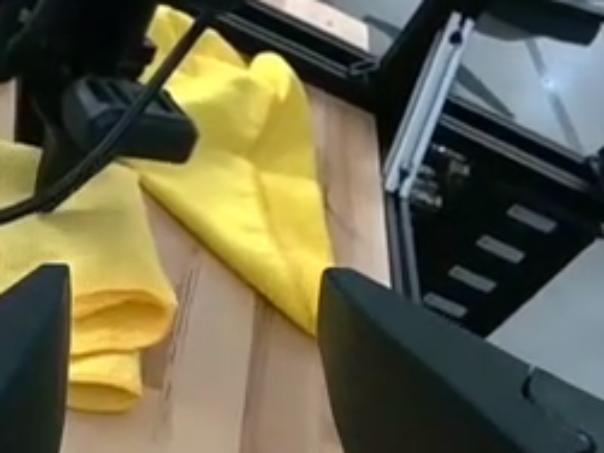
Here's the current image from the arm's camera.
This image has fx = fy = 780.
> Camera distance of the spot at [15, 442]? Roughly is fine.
7 cm
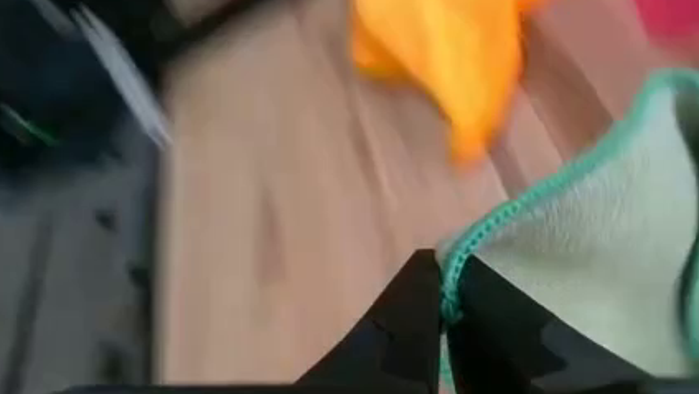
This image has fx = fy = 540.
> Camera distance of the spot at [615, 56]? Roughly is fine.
37 cm
